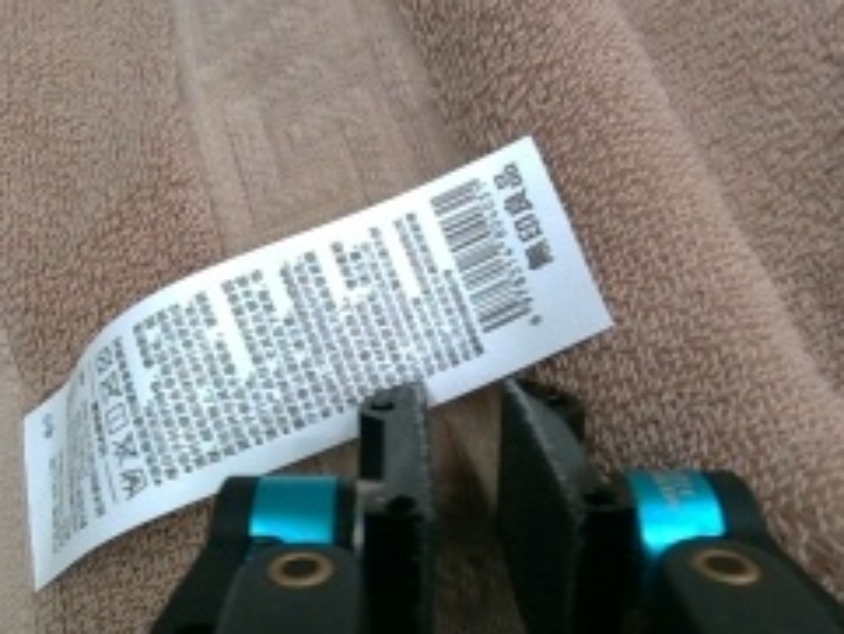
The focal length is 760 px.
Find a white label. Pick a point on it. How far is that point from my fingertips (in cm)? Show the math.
Where the fingertips would meet: at (444, 464), depth ≈ 11.2 cm
White label: at (432, 288), depth ≈ 11.1 cm
Forward = object depth - fingertip depth = 11.1 - 11.2 = -0.1 cm
Right of the fingertips ≈ -0.2 cm
Down from the fingertips ≈ -2.5 cm
Distance = √(forward² + right² + down²) = √((-0.1)² + (-0.2)² + (-2.5)²) = 2.5 cm
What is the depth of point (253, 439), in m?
0.105
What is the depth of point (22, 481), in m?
0.112
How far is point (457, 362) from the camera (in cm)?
10.6
